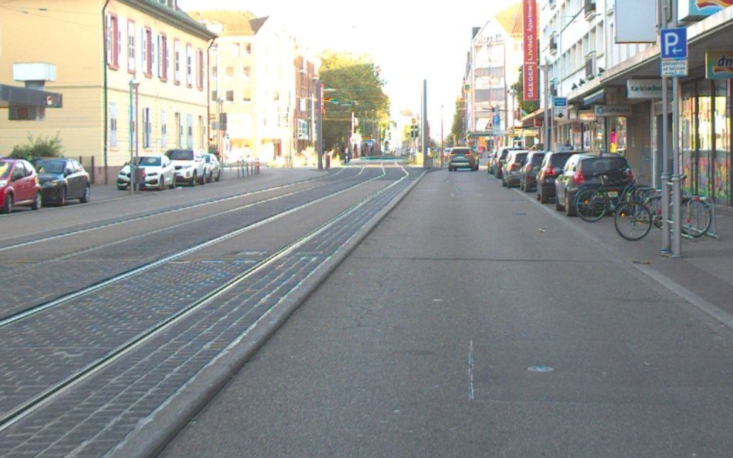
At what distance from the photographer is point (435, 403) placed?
7722mm

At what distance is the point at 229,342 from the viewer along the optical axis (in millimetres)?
9783

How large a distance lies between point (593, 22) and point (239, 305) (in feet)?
157

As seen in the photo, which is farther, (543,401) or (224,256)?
(224,256)

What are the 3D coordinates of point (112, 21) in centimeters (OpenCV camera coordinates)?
(-1236, -970, 6180)

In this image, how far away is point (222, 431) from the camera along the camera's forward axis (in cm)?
703

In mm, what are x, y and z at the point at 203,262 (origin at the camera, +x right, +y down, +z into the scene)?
(-2177, 421, 17104)

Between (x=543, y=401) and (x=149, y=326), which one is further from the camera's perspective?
(x=149, y=326)

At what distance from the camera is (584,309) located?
1242 centimetres

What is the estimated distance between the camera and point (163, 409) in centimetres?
722

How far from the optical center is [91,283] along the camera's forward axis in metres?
14.7

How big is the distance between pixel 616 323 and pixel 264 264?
657cm

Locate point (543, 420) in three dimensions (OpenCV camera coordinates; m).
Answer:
(1.03, 1.06, 7.26)

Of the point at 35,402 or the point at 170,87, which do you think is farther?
the point at 170,87

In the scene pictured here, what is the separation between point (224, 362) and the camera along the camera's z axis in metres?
8.79

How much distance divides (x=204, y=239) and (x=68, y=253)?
2693mm

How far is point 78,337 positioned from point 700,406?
508 centimetres

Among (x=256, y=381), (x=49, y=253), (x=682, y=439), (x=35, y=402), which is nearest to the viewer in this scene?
(x=682, y=439)

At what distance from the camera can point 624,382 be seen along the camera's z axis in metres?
8.55

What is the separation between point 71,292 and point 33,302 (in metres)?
0.91

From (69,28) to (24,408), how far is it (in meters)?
54.2

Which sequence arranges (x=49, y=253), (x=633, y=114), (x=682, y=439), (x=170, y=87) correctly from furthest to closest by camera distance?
1. (x=170, y=87)
2. (x=633, y=114)
3. (x=49, y=253)
4. (x=682, y=439)

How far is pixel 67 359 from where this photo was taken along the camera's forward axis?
9.20 meters
